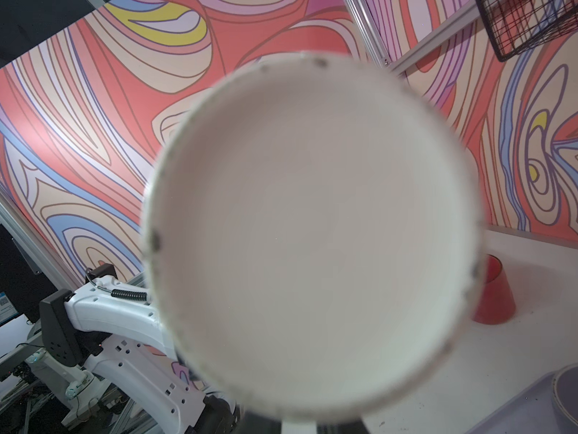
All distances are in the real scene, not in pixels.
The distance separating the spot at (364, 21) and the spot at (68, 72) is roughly seventy-eight centimetres.
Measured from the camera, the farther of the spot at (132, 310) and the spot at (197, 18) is the spot at (197, 18).
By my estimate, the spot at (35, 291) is sixty-nine centimetres from the camera.
